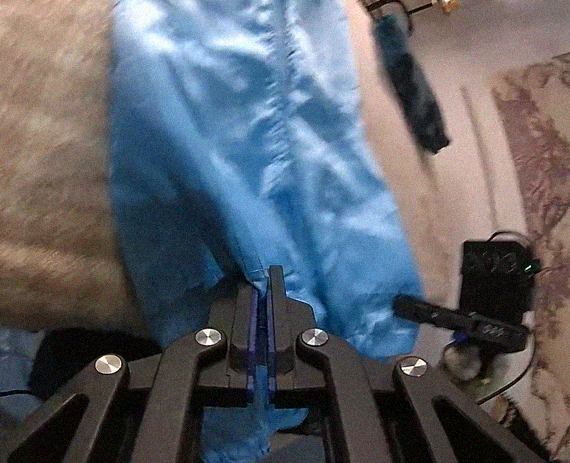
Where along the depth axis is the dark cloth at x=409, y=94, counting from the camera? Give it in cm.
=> 62.4 centimeters
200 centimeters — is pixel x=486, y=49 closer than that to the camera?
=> yes
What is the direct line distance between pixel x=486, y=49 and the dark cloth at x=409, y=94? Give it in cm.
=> 120.6 centimeters
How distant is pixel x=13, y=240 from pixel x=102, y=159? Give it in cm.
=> 6.6 centimeters
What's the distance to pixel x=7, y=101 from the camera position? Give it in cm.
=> 10.7 centimeters
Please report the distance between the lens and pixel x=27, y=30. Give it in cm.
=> 10.9 centimeters
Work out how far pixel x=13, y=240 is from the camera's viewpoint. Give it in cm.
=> 10.9 centimeters
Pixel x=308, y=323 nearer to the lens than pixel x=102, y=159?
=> yes
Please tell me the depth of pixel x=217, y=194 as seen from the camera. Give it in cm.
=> 13.4 centimeters
